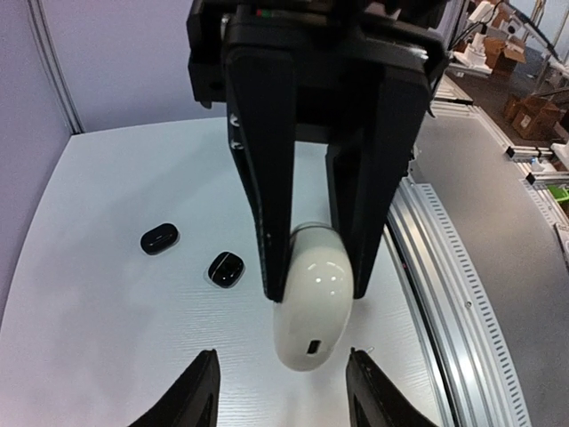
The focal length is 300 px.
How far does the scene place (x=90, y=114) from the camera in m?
0.686

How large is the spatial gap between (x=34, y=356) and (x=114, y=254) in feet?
0.750

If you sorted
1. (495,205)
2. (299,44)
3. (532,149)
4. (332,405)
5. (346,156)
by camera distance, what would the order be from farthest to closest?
1. (532,149)
2. (495,205)
3. (332,405)
4. (346,156)
5. (299,44)

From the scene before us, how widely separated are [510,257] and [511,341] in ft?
0.608

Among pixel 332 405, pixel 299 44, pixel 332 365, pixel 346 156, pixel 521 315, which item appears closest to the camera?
pixel 299 44

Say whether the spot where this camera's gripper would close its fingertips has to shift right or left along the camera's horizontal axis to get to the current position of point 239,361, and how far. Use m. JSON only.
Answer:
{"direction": "left", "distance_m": 0.058}

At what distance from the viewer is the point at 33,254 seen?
1.442 feet

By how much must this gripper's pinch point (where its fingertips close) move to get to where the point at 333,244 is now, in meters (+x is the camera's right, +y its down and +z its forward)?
(0.016, -0.042, 0.003)

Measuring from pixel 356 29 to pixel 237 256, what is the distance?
404 millimetres

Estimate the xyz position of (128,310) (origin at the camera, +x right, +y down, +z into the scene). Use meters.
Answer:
(-0.232, 0.151, 0.403)

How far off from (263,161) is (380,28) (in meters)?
0.066

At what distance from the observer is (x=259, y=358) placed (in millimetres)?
378

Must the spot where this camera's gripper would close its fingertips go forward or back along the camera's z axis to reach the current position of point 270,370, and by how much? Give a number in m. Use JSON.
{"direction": "forward", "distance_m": 0.276}

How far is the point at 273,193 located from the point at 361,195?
0.029m

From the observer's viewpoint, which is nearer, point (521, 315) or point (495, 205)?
point (521, 315)

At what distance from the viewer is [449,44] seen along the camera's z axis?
0.658 m

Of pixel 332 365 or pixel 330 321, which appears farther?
pixel 332 365

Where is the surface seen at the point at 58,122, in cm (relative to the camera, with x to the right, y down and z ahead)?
(-57.8, -22.7, 61.5)

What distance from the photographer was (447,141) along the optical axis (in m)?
0.727

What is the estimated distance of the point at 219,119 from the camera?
0.712 metres

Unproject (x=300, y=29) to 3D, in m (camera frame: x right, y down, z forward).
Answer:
(0.006, -0.057, 0.085)

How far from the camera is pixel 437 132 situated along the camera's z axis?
75.5 centimetres

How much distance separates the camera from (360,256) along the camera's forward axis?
0.326ft

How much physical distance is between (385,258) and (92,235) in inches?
20.66

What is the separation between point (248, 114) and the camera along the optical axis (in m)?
0.084

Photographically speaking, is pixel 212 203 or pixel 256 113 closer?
pixel 256 113

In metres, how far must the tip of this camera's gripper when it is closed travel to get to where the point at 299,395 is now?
0.320
